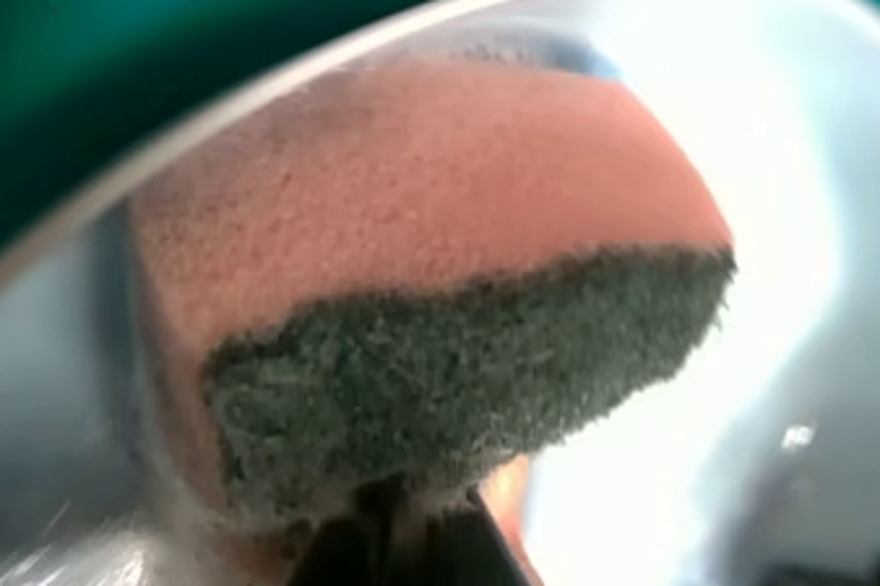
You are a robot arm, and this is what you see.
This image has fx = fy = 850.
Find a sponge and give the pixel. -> x=430, y=303
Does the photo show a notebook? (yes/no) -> No.
